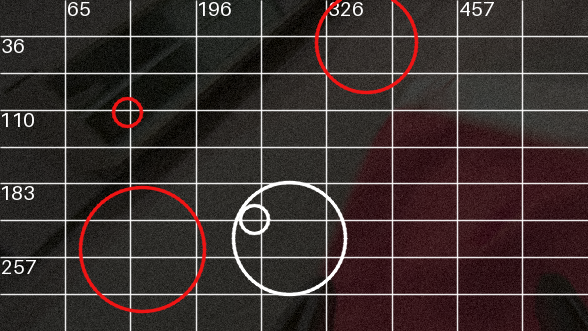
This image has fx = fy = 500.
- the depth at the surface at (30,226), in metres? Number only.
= 2.05
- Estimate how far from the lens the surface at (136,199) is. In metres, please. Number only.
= 2.04
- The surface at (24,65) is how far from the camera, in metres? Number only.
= 2.10
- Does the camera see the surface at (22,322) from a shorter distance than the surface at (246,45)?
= yes
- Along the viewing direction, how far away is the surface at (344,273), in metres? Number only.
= 0.16
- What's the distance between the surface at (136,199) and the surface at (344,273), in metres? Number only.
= 1.97
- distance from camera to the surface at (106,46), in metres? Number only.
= 2.10
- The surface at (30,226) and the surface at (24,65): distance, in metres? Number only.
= 0.57
